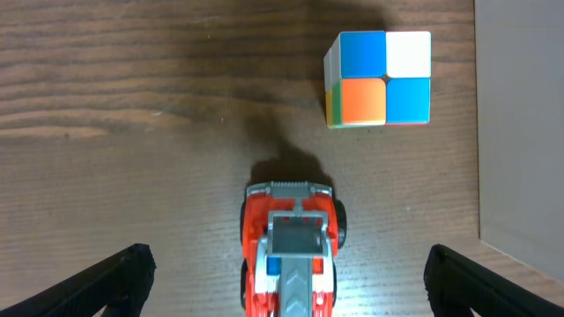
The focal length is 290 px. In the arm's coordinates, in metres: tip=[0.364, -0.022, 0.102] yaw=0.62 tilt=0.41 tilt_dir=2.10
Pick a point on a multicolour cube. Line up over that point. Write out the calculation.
Multicolour cube: at (376, 61)
Spot straight below the gripper: (278, 230)
Error right in the picture ≈ 0.053 m
Error up in the picture ≈ 0.084 m
Picture right, in the arm's axes = (cos(yaw), sin(yaw)) = (cos(0.62), sin(0.62)) = (0.814, 0.581)
Picture up, in the arm's axes = (-sin(yaw), cos(yaw)) = (-0.581, 0.814)
Move = error right * picture right + error up * picture up = 0.053 * (0.814, 0.581) + 0.084 * (-0.581, 0.814) = (-0.006, 0.099) m
New position = tip + move = (0.364, -0.022) + (-0.006, 0.099) = (0.358, 0.077) m
Length of the move = sqrt((-0.006)^2 + 0.099^2) = 0.099 m
Lined up already (within 0.02 m)? 0.099 >= 0.02, so no
